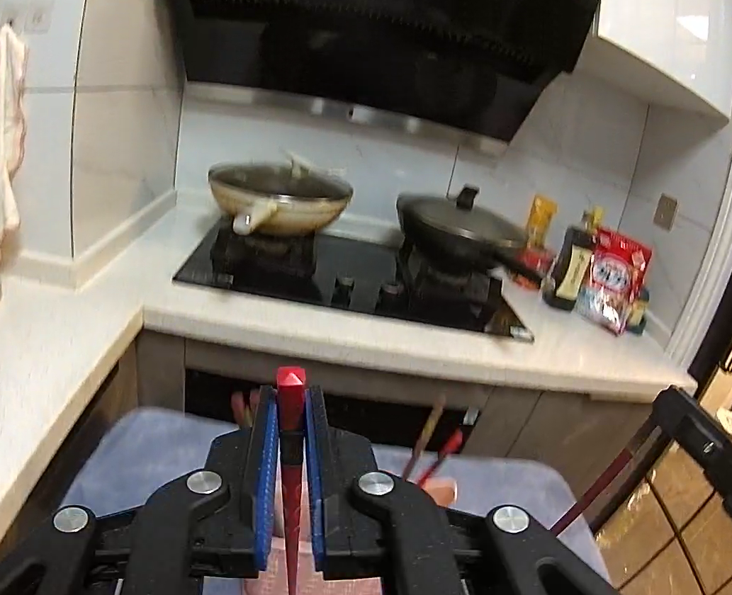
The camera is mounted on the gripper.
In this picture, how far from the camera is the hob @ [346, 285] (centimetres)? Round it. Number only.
86
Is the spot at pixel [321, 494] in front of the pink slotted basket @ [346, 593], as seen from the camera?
Yes.
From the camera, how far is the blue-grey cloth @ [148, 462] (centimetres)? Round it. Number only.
47
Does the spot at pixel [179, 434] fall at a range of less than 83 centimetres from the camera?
Yes.
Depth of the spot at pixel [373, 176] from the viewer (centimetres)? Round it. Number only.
121
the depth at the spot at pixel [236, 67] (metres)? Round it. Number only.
0.95
